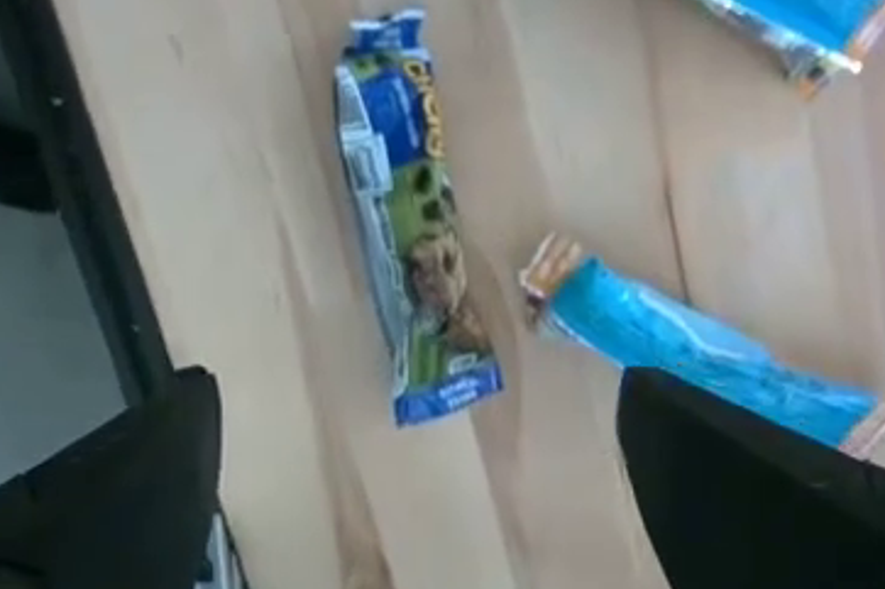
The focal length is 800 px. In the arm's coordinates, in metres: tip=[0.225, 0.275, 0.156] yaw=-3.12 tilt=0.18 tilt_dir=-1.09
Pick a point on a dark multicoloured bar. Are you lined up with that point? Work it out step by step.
Dark multicoloured bar: pixel (414, 257)
Going straight down, the gripper lands at: (434, 243)
Error right in the image ≈ -0.006 m
Error up in the image ≈ -0.005 m
Image right, in the arm's axes = (cos(yaw), sin(yaw)) = (cos(-3.12), sin(-3.12)) = (-1.000, -0.022)
Image up, in the arm's axes = (-sin(yaw), cos(yaw)) = (0.022, -1.000)
Move = error right × image right + error up × image up = -0.006 × (-1.000, -0.022) + (-0.005) × (0.022, -1.000) = (0.006, 0.005) m
New position = tip + move = (0.225, 0.275) + (0.006, 0.005) = (0.231, 0.280) m
Distance to move = √(0.006² + 0.005²) = 0.008 m
Lined up (within 0.02 m)? 0.008 < 0.02, so yes
